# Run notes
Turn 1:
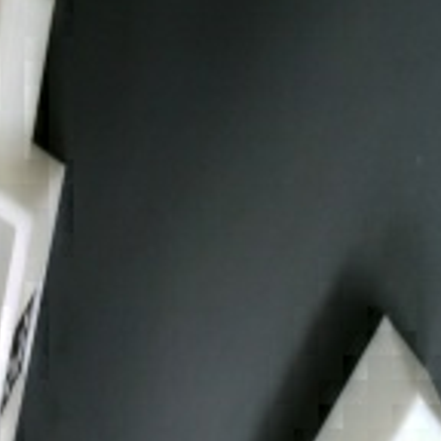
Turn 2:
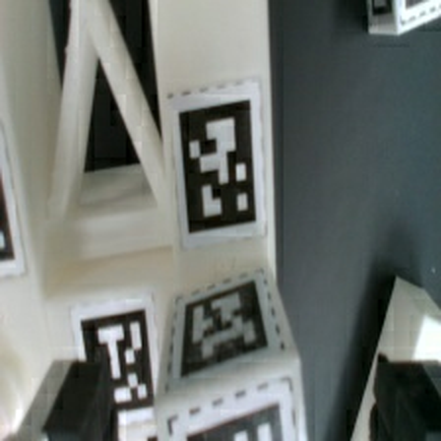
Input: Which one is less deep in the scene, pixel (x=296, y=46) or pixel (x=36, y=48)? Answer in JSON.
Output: {"result": "pixel (x=36, y=48)"}
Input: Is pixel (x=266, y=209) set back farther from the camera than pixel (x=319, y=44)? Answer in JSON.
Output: {"result": false}
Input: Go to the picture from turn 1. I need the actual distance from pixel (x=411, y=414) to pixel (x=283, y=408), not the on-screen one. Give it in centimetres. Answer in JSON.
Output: {"result_cm": 4.7}
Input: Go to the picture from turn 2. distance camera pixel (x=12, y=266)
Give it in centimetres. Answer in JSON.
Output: {"result_cm": 9.9}
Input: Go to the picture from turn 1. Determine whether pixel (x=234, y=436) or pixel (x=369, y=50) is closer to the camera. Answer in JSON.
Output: {"result": "pixel (x=369, y=50)"}
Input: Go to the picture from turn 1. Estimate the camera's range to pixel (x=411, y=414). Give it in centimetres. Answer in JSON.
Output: {"result_cm": 14.4}
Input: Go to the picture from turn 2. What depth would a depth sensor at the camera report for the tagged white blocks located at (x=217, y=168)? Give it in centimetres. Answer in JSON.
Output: {"result_cm": 9.6}
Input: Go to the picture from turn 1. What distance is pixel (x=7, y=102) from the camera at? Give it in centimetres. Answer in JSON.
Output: {"result_cm": 13.6}
